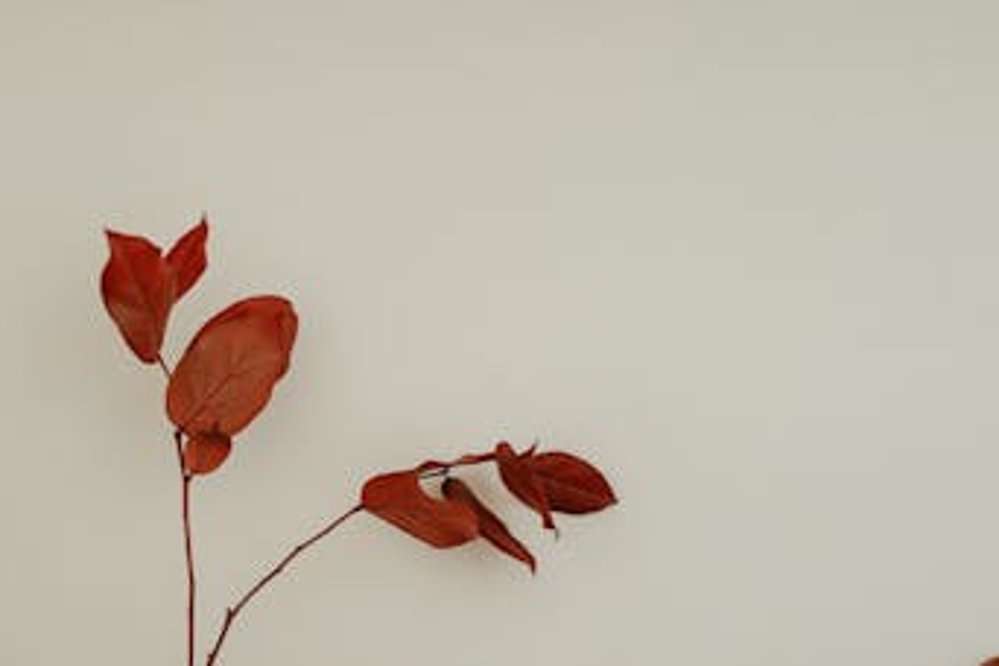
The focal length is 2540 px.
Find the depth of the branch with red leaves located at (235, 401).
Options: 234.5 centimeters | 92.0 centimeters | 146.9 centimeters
146.9 centimeters
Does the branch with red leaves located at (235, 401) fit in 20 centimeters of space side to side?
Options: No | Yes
No
